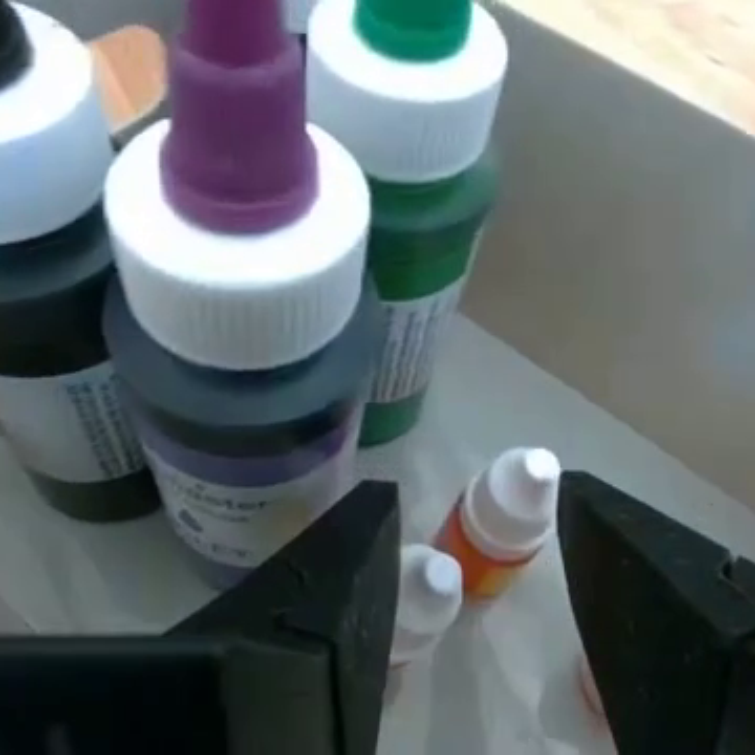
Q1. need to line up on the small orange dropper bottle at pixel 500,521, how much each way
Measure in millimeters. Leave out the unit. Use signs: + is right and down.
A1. 5, 10

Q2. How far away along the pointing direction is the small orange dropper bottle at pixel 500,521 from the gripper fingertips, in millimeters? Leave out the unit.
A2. 9

